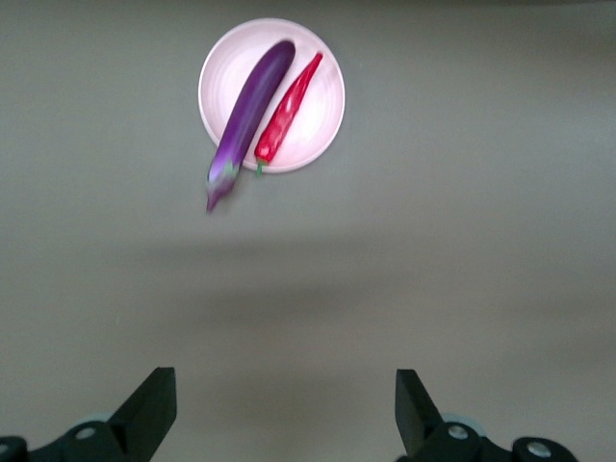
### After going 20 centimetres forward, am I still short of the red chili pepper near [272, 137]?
Yes.

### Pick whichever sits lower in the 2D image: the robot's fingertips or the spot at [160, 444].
The spot at [160, 444].

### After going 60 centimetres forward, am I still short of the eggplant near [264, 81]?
No.

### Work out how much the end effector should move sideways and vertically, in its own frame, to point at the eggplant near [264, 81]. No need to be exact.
Left 5 centimetres and up 23 centimetres.

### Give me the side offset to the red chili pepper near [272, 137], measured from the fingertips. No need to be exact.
Left 4 centimetres.

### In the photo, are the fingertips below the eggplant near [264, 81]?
Yes.

